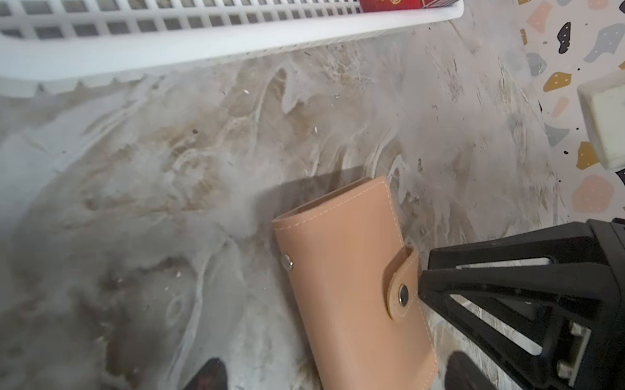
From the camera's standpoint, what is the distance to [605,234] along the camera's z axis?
156 millimetres

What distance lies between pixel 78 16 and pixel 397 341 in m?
0.169

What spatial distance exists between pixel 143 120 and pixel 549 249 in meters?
0.188

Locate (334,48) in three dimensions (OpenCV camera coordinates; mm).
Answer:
(13, -77, 190)

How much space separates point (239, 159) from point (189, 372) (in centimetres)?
7.1

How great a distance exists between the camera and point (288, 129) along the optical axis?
16.0 centimetres

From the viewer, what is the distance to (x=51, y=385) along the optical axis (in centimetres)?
9.5

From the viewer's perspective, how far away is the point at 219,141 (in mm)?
136

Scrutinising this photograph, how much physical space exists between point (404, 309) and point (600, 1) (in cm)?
57.0

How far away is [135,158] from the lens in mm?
115

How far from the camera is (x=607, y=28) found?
461mm

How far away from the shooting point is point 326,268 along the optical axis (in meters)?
0.137

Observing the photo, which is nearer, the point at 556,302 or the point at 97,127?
the point at 97,127

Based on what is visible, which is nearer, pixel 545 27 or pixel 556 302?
pixel 556 302

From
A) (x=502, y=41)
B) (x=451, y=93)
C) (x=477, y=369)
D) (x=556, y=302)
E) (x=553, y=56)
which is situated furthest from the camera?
(x=553, y=56)

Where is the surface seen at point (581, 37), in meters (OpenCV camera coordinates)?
(0.407, -0.223, 0.483)

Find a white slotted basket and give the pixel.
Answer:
(169,43)

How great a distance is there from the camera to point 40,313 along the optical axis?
3.78 inches
